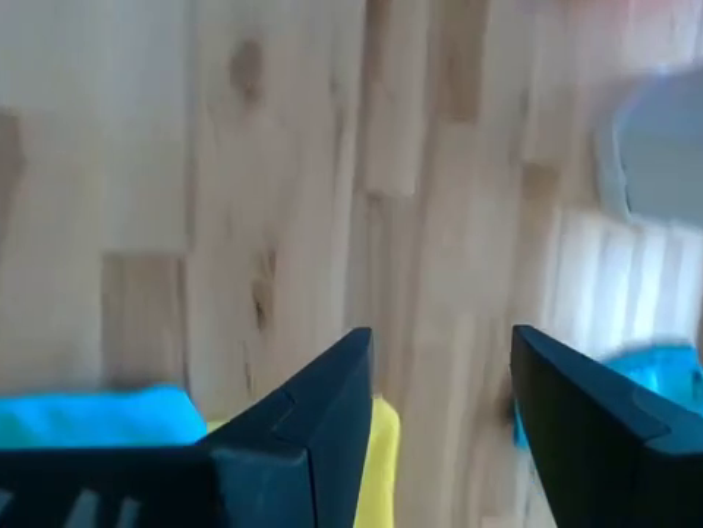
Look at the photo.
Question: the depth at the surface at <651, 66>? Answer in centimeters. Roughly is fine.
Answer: About 37 cm

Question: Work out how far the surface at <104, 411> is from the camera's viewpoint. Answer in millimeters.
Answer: About 258 mm

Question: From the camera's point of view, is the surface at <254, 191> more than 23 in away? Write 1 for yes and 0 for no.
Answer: 0

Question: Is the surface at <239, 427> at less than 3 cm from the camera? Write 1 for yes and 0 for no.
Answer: 0

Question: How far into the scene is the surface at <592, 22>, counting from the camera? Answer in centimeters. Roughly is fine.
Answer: About 34 cm

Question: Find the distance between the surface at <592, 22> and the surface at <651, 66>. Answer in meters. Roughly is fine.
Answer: About 0.08 m

